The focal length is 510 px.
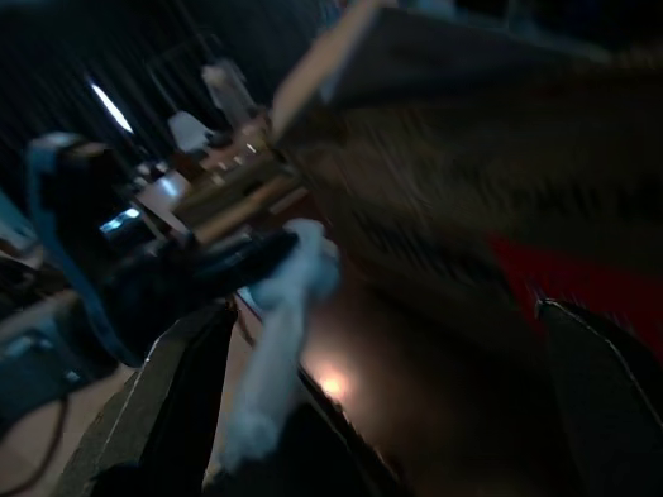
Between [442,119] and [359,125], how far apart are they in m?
0.06

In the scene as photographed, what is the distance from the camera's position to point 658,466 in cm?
6.7

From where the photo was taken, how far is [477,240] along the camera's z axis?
210 millimetres

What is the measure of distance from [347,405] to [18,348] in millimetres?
200

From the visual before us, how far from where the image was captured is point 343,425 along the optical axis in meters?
0.32

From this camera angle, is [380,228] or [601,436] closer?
[601,436]

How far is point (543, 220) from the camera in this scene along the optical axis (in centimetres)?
16.0

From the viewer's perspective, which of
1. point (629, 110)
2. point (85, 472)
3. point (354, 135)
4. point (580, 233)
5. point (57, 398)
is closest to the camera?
point (85, 472)

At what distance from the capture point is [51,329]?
294 mm

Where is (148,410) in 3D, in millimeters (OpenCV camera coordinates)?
(-25, 22, 72)

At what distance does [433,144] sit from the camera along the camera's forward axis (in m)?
0.18

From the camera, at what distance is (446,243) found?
24.1 cm

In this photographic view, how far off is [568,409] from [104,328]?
24.4 centimetres

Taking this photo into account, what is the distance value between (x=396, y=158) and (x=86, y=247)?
0.553ft

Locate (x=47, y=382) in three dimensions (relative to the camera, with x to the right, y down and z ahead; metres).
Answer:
(-0.168, 0.079, 0.308)

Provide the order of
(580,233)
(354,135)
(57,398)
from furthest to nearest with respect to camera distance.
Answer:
(57,398) > (354,135) > (580,233)

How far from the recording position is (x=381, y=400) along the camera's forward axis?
1.063 feet

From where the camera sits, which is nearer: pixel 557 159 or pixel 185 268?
pixel 557 159

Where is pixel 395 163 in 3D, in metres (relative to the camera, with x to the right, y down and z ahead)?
(0.027, -0.036, 0.216)

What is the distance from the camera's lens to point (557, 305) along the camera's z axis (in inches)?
3.93

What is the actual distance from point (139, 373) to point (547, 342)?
0.254ft

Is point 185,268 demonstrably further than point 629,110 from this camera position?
Yes

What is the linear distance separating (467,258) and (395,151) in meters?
0.06
